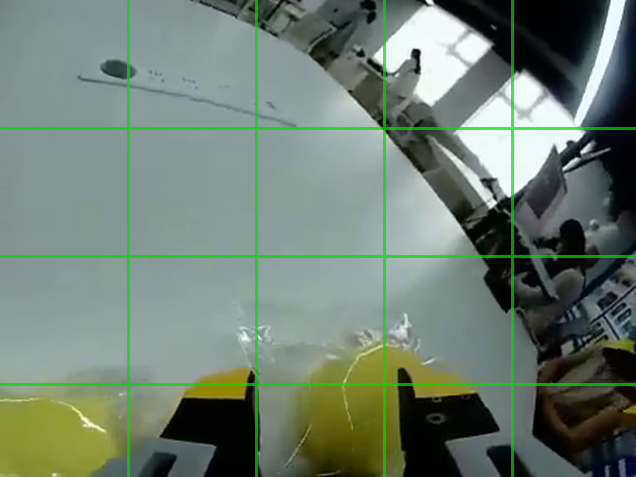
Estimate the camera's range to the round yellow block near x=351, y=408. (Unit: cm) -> 11.7
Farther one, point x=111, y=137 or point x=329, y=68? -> point x=329, y=68
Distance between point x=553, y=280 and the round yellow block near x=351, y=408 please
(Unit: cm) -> 167.2
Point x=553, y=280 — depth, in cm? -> 121.9
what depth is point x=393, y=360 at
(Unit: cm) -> 14.4
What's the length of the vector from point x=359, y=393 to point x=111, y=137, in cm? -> 22.2
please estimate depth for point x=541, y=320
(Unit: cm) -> 131.4
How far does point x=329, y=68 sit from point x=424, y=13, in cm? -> 267.5
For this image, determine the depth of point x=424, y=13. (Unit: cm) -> 407.9
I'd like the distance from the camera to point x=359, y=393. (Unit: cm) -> 12.3
